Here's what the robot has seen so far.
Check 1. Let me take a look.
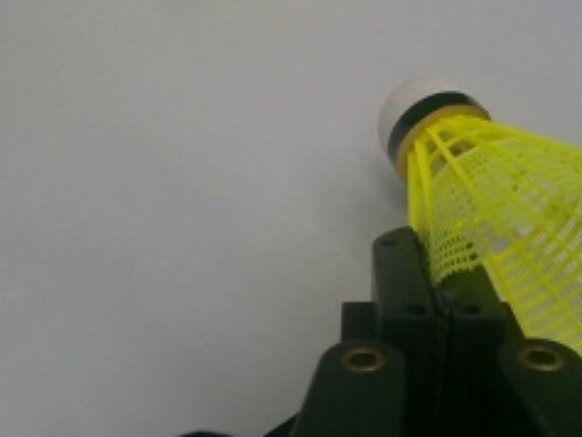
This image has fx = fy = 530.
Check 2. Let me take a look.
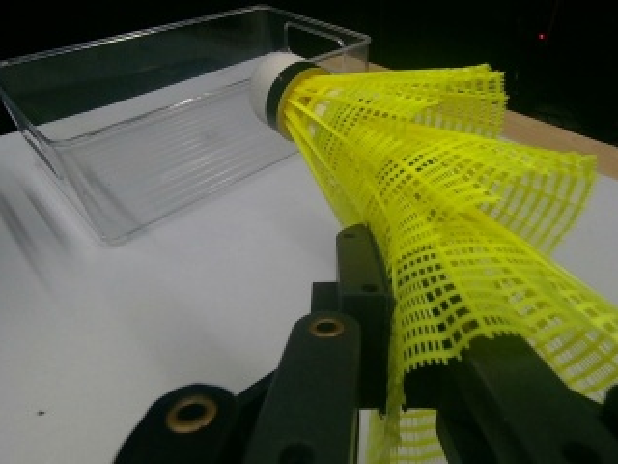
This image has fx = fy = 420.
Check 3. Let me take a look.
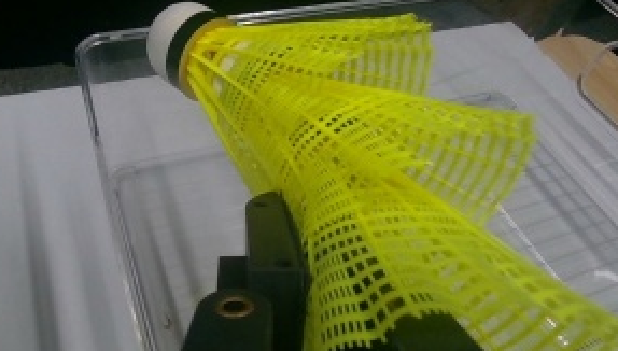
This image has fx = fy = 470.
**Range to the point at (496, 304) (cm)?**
8.0 cm

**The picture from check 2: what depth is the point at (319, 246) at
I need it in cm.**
27.7 cm

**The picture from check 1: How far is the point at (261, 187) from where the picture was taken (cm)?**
15.3 cm

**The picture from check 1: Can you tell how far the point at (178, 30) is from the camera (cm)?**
18.6 cm

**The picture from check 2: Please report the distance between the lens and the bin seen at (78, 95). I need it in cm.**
37.2 cm

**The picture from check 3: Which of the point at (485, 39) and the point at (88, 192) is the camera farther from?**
the point at (485, 39)

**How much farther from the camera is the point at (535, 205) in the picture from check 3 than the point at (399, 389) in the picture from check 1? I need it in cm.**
20.6 cm

